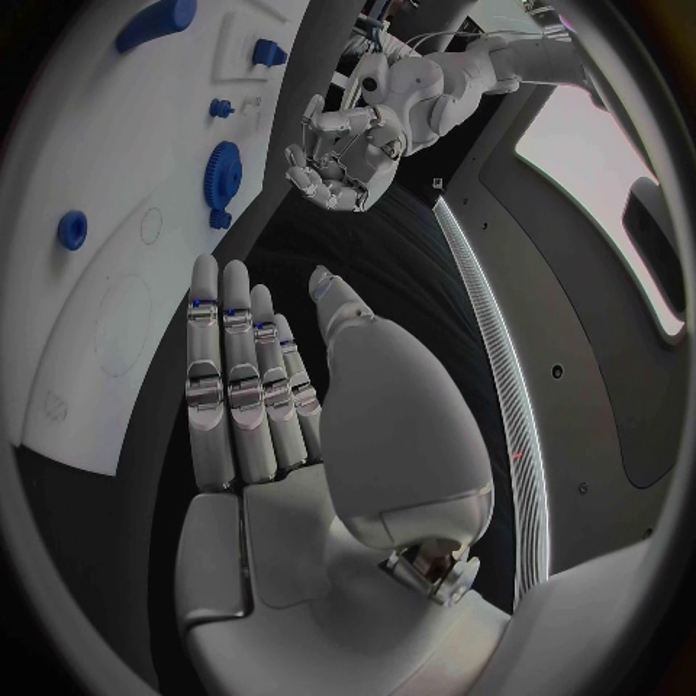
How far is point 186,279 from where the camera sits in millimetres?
165

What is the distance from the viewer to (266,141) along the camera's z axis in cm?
21.4

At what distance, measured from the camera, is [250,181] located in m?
0.233

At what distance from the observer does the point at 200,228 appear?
16.1 centimetres

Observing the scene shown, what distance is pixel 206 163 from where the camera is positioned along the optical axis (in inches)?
4.87

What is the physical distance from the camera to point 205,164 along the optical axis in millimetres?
123

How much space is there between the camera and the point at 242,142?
164 mm

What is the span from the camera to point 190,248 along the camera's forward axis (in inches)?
6.13

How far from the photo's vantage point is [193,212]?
0.138m
